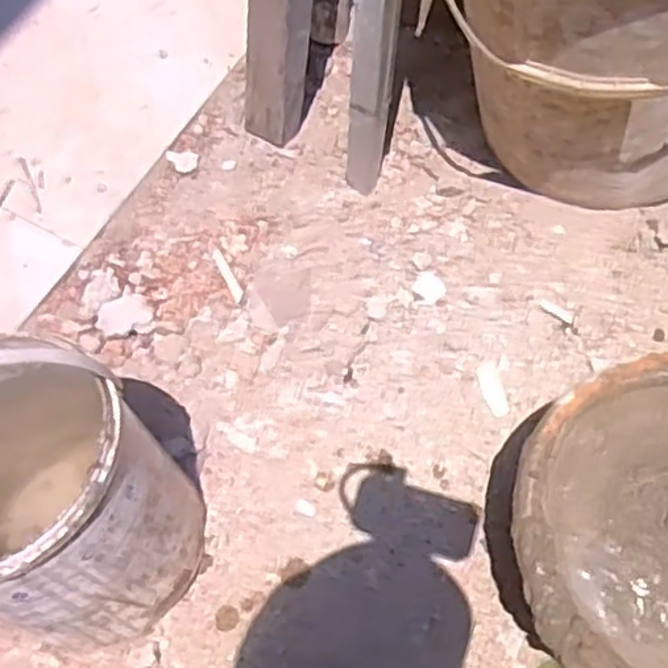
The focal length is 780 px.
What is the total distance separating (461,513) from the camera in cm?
63.6

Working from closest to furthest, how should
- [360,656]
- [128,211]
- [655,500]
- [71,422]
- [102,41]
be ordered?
[655,500] → [360,656] → [71,422] → [128,211] → [102,41]

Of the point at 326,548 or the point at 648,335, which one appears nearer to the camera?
the point at 326,548

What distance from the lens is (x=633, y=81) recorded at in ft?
1.979

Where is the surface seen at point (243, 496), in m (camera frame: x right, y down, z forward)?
(-0.078, 0.140, 0.671)

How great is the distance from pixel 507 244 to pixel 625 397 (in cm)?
27.5

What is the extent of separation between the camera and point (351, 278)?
0.761m

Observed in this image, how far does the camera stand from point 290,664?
58.0 centimetres

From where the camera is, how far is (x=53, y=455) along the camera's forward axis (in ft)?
2.133

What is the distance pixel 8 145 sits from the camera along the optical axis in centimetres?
86.6

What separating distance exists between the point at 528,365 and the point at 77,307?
0.439 meters

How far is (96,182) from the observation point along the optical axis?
837 mm

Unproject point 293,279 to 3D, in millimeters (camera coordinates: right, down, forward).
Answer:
(-40, -52, 775)

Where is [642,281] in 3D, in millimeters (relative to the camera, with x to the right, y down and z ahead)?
(290, -49, 733)

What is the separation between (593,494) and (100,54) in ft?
2.407

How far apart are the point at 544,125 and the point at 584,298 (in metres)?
0.161

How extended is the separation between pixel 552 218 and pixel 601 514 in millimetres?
371

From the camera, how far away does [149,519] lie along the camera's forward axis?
55.1 centimetres

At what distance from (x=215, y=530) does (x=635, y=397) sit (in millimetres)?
352

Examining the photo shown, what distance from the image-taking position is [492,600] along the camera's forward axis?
61.0cm

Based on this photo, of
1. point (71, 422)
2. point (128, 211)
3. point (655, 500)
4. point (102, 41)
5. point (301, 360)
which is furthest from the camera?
point (102, 41)

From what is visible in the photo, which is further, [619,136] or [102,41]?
[102,41]

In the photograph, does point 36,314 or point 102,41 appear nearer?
point 36,314
